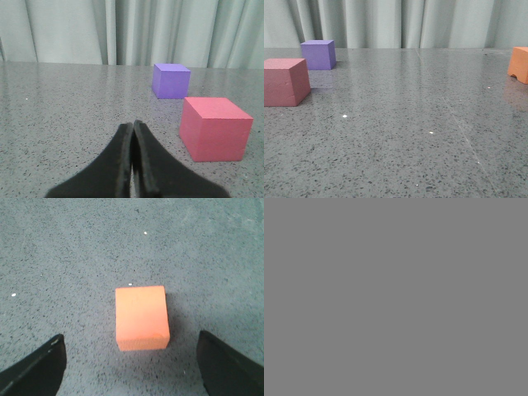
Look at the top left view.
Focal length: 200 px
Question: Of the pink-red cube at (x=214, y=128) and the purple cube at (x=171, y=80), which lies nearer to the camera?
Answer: pink-red cube

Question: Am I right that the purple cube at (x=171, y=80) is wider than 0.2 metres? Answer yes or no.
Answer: No.

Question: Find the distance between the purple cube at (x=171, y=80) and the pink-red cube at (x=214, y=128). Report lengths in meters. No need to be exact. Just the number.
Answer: 0.19

